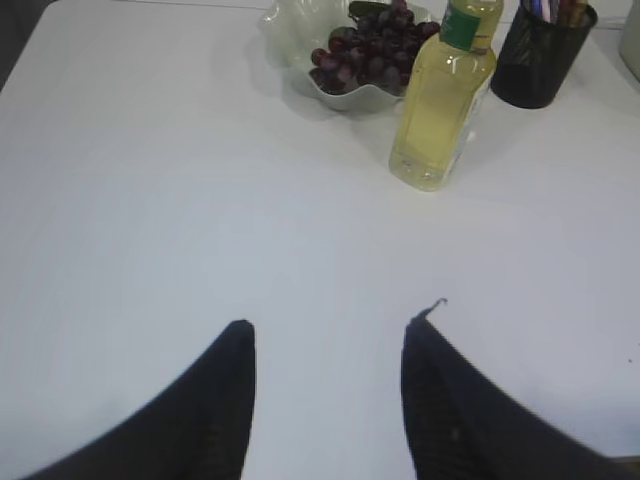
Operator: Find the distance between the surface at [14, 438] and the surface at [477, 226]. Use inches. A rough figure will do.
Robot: 16 inches
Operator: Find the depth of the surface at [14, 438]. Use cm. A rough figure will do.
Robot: 32 centimeters
